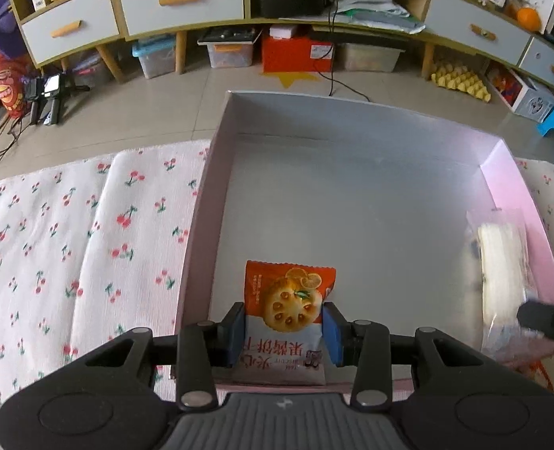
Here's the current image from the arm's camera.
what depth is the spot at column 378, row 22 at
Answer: About 27.1 in from the camera.
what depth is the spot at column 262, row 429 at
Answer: About 1.9 in from the camera.
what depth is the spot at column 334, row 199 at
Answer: About 8.4 in from the camera.
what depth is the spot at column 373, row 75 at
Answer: About 35.2 in from the camera.
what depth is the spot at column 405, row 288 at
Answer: About 7.1 in from the camera.
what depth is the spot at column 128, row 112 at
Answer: About 31.0 in from the camera.
